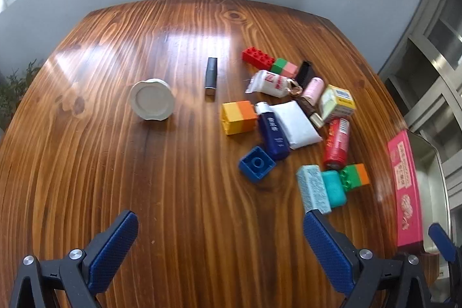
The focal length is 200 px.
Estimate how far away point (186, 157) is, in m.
0.253
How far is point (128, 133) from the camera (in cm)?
26.1
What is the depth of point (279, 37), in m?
0.431
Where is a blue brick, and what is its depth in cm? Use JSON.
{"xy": [257, 163], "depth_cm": 24.0}
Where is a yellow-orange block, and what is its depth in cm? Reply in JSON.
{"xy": [239, 117], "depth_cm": 25.1}
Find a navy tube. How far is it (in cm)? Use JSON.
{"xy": [272, 133], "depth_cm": 25.7}
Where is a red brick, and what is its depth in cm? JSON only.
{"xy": [256, 55], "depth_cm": 33.7}
